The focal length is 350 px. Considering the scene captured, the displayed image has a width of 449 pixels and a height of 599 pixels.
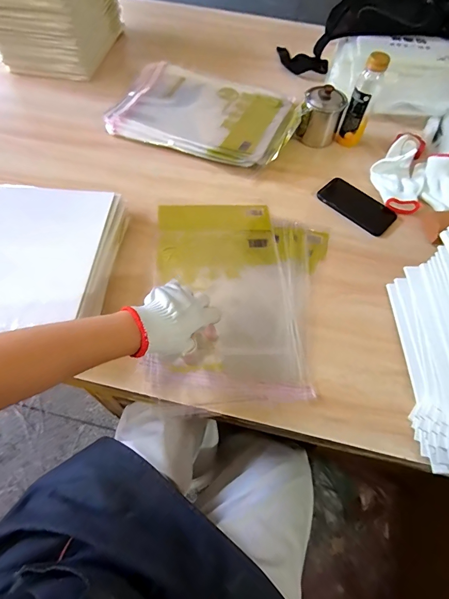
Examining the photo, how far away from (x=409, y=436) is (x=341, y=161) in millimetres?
566

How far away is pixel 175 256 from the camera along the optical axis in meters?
0.62

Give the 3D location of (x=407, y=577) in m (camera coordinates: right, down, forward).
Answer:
(0.496, 0.753, 0.955)

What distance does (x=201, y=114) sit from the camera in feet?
2.48

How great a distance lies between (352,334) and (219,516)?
34.6 cm

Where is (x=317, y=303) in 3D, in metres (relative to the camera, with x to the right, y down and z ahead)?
(0.155, 0.006, 0.590)

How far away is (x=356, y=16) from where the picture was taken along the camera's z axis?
2.645ft

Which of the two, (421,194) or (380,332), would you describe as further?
(421,194)

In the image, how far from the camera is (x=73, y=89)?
85.6cm

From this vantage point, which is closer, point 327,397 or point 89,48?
point 327,397

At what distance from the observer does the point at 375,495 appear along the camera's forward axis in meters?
1.13

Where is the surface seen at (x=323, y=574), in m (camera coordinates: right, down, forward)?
(0.280, 0.774, 0.993)

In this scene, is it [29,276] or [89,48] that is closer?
[29,276]

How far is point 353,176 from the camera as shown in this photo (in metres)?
0.74

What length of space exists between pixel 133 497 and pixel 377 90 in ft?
2.75

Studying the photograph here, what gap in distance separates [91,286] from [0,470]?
3.196 feet

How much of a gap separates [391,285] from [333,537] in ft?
2.81

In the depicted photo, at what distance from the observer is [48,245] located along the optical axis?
593 millimetres

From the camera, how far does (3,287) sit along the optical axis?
561 millimetres

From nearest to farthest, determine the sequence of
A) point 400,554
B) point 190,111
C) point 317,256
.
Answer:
point 317,256 < point 190,111 < point 400,554

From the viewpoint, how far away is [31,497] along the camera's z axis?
508 mm

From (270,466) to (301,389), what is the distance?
0.577 ft

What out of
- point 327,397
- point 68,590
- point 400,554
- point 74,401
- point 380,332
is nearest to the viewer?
point 68,590
